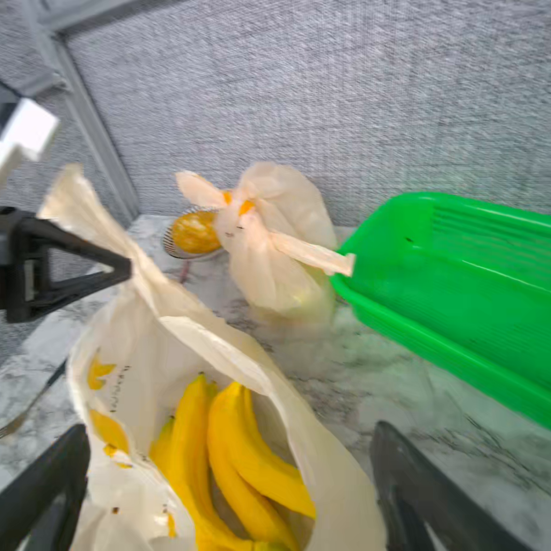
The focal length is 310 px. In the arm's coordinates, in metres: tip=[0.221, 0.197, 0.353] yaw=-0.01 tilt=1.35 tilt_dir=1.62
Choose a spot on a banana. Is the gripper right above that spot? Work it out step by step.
Banana: at (264, 525)
Going straight down, the gripper lands: below the image
Offset right in the image ≈ -0.047 m
Offset up in the image ≈ 0.049 m
Image right, in the arm's axes = (cos(yaw), sin(yaw)) = (cos(-0.01), sin(-0.01)) = (1.000, -0.010)
Image up, in the arm's axes = (-sin(yaw), cos(yaw)) = (0.010, 1.000)
Move = offset right * image right + offset up * image up = -0.047 * (1.000, -0.010) + 0.049 * (0.010, 1.000) = (-0.047, 0.049) m
Goal = tip + move = (0.221, 0.197) + (-0.047, 0.049) = (0.174, 0.246) m
Distance to move = sqrt((-0.047)^2 + 0.049^2) = 0.068 m
Lined up (within 0.02 m)? 0.068 >= 0.02, so no
